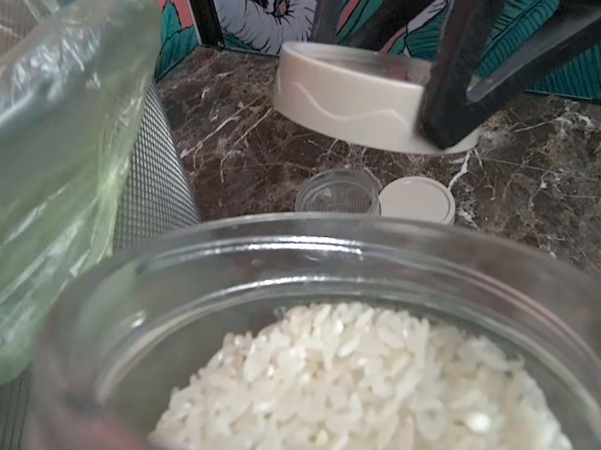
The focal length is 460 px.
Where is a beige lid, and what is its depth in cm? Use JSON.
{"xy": [348, 91], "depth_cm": 14.0}
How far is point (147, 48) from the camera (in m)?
0.189
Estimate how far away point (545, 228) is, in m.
0.455
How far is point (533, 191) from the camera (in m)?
0.490
